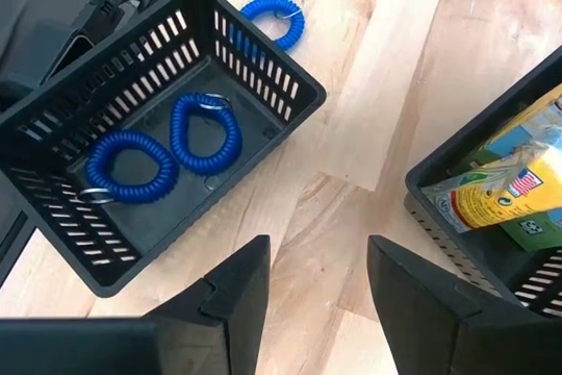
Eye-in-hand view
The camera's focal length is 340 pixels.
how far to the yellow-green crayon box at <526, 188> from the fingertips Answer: 4 inches
